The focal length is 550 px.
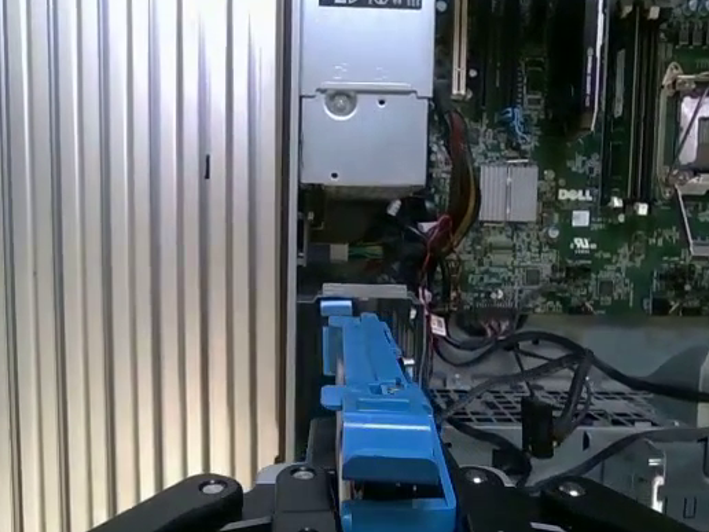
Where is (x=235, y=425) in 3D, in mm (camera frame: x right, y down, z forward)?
(-104, 139, 468)

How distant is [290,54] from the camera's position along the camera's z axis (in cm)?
27.6

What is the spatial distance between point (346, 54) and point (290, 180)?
0.230 feet

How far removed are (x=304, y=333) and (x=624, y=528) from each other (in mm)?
204

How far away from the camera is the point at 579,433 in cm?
36.0

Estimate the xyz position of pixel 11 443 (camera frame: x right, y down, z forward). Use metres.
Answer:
(-0.301, 0.156, 0.458)

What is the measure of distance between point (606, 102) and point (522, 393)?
237 mm

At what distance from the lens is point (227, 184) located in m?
0.460

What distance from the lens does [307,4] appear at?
0.898 ft

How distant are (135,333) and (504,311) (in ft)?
1.020

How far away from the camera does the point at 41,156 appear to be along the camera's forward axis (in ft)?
1.479

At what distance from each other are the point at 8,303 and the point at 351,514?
466 mm

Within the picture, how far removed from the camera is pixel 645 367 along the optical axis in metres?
0.457

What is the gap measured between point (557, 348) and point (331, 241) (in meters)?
0.227

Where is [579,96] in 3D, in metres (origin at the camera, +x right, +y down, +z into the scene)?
(0.148, -0.111, 0.366)

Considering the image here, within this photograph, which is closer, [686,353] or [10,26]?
[686,353]

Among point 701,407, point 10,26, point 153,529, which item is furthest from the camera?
point 10,26

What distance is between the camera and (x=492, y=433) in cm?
35.8

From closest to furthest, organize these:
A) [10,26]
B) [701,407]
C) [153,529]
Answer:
1. [153,529]
2. [701,407]
3. [10,26]

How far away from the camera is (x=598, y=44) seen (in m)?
0.358

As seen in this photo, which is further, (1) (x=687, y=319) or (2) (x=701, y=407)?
(1) (x=687, y=319)

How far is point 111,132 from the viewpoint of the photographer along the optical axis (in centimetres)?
45.0

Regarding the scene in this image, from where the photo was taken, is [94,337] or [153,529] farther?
[94,337]
